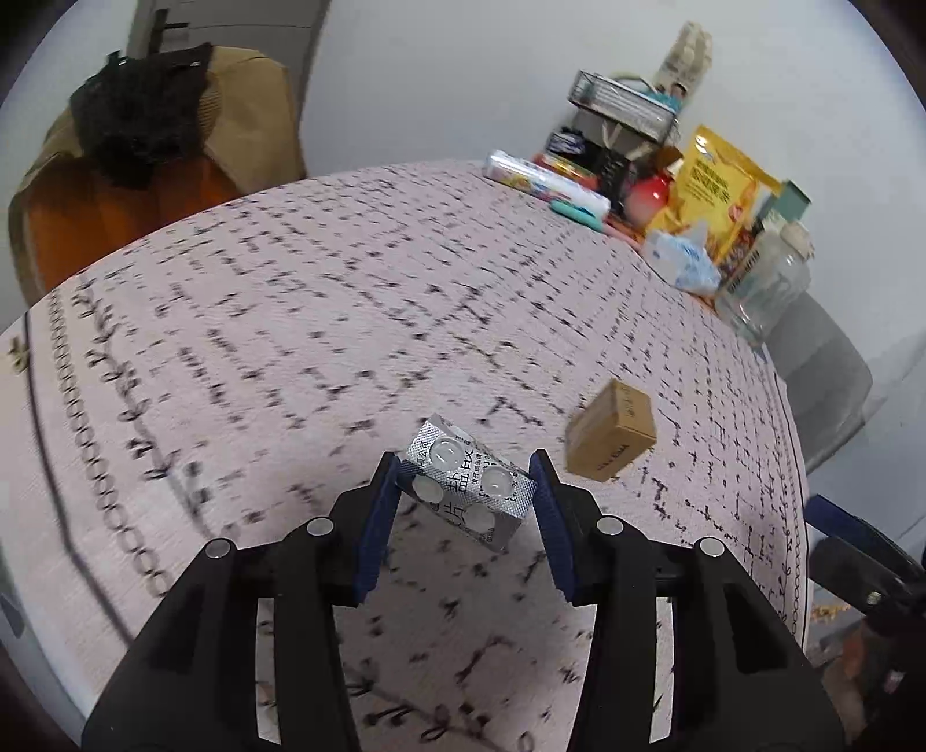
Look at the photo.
Suppose you stand behind the camera facing the same way. Which shoulder, right or left, is the small brown cardboard box @ [615, 429] closer to?
Right
If this photo were printed on thin paper and viewed from the printed side, on which side would the patterned pink cloth @ [226, 374] be: right or left?
Left
